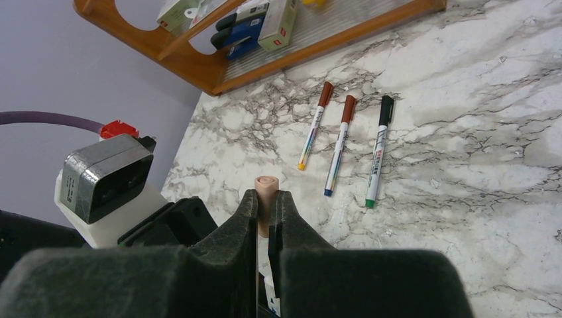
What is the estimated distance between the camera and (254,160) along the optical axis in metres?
0.50

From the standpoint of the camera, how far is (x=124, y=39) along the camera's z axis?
0.53m

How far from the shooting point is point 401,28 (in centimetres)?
39.3

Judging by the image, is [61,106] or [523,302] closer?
[523,302]

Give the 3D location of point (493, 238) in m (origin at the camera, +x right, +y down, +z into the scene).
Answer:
(0.180, 0.067, 0.243)

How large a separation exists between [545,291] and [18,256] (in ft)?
1.19

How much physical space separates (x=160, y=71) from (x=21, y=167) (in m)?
0.35

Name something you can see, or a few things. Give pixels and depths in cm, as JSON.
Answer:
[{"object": "black cap", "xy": [386, 111], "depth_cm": 35.0}]

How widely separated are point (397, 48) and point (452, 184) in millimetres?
204

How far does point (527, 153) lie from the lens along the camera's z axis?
249 mm

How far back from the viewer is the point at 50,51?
568 mm

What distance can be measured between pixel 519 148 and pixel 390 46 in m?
0.21

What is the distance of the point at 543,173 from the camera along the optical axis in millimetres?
237

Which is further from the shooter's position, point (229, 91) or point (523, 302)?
point (229, 91)

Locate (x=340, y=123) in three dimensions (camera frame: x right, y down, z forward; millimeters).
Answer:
(79, -51, 394)

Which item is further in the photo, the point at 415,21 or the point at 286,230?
the point at 415,21

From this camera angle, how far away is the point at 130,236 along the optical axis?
0.583 feet

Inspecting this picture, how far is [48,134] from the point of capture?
0.58 m
